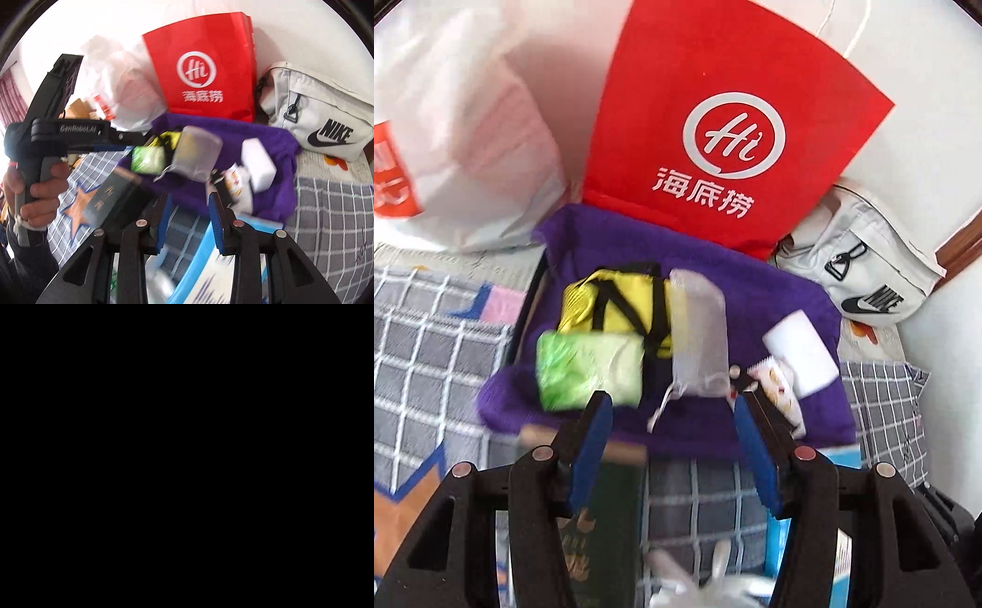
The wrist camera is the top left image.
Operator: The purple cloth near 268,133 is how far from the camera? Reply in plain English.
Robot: Seen from the camera, the purple cloth near 268,133 lies at a depth of 27.1 centimeters.
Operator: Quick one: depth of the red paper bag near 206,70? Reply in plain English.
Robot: The depth of the red paper bag near 206,70 is 25.1 centimeters.
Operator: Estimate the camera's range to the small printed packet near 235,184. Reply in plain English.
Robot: The small printed packet near 235,184 sits 22.2 centimeters from the camera.
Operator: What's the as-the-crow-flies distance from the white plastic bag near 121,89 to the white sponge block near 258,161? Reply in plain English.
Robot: Measured in 3D, the distance from the white plastic bag near 121,89 to the white sponge block near 258,161 is 34.4 centimeters.
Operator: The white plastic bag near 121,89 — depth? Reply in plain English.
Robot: In this image, the depth of the white plastic bag near 121,89 is roughly 30.3 centimeters.
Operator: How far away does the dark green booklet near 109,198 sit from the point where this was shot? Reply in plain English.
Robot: The z-distance from the camera to the dark green booklet near 109,198 is 20.5 centimeters.
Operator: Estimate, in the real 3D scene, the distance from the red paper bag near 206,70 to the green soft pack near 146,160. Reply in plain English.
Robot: The estimated distance from the green soft pack near 146,160 to the red paper bag near 206,70 is 21.9 centimeters.
